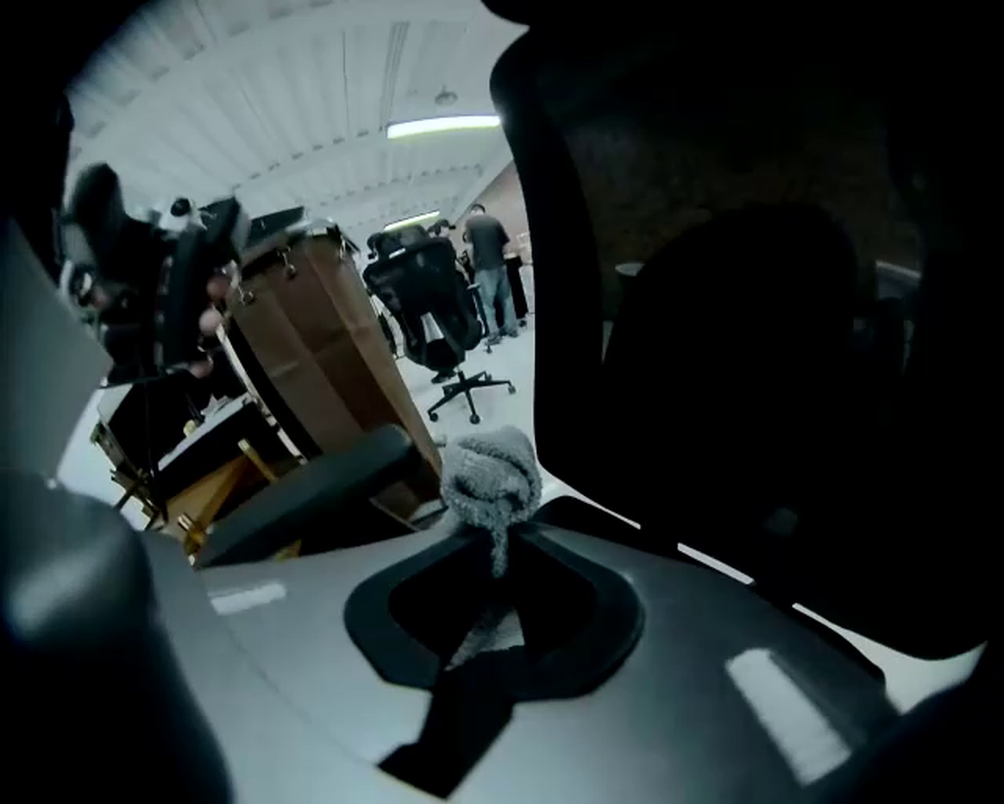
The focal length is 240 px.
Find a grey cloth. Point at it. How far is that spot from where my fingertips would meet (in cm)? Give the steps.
Where the fingertips would meet: at (489, 508), depth ~ 10.7 cm
Grey cloth: at (504, 501), depth ~ 9.9 cm
Forward = object depth - fingertip depth = 9.9 - 10.7 = -0.8 cm
Right of the fingertips ~ 0.7 cm
Down from the fingertips ~ -0.7 cm
Total distance = sqrt(forward**2 + right**2 + down**2) = sqrt((-0.8)**2 + 0.7**2 + (-0.7)**2) = 1.3 cm
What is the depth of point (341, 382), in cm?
51.1
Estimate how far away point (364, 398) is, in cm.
55.2
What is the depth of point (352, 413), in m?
0.558
